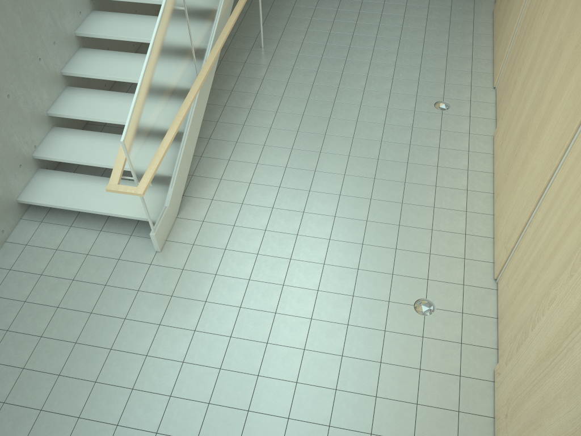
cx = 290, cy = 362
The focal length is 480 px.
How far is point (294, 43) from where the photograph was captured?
6.56 m

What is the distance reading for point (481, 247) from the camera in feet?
15.2

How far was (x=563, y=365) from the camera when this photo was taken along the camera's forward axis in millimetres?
2697

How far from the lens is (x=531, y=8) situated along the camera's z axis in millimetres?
4906

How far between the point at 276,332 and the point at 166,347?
0.95m

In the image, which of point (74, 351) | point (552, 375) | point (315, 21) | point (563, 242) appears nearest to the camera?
point (552, 375)

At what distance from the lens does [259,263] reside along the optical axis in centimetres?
456

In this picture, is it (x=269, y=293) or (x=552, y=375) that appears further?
(x=269, y=293)

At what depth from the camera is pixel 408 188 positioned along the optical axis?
16.6 ft

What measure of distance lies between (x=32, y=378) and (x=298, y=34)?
19.2ft

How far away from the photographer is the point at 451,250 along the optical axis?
4616 millimetres

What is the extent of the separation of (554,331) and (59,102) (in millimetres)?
5269

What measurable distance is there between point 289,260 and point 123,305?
1.57 m

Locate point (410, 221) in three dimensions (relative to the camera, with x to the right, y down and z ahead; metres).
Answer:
(1.20, -1.41, 4.82)

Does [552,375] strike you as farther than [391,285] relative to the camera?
No

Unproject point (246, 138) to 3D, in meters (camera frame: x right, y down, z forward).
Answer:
(-0.50, -2.56, 5.52)

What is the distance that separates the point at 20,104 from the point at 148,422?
344 centimetres

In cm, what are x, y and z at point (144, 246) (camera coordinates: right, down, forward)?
(-142, -113, 470)

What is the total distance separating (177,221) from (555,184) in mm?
3356

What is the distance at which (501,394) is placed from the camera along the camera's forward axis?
365cm

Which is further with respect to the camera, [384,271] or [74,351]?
[384,271]

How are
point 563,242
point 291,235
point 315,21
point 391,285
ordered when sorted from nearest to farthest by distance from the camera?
point 563,242
point 391,285
point 291,235
point 315,21

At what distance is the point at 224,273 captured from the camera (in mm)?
4511
